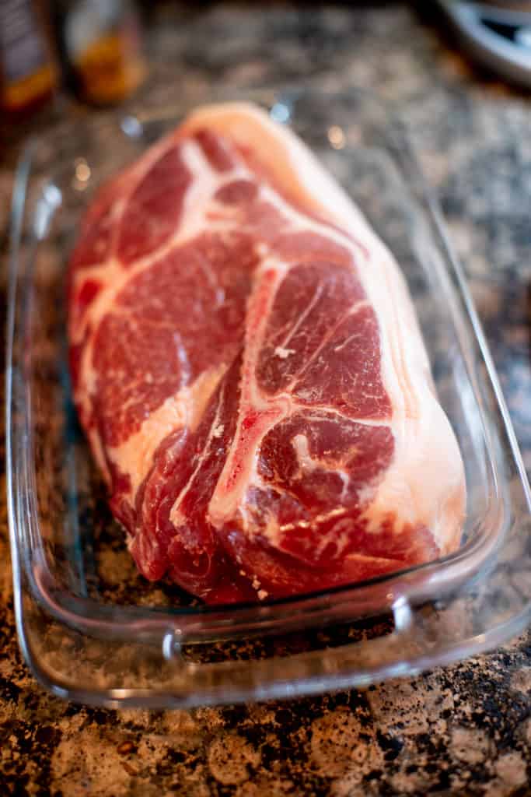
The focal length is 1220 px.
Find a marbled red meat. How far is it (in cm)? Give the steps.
Pixel: (256, 372)
Endpoints: (169, 137), (336, 584)
Size in the image = √((336 − 169)² + (584 − 137)²) = 477 px
Physical size ≈ 18.0 cm
Depth = focal length × physical size / size in the image = 1220 × 18.0 / 477 = 46.0 cm
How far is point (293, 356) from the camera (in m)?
0.451
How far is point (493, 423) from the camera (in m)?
0.453
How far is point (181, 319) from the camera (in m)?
0.489
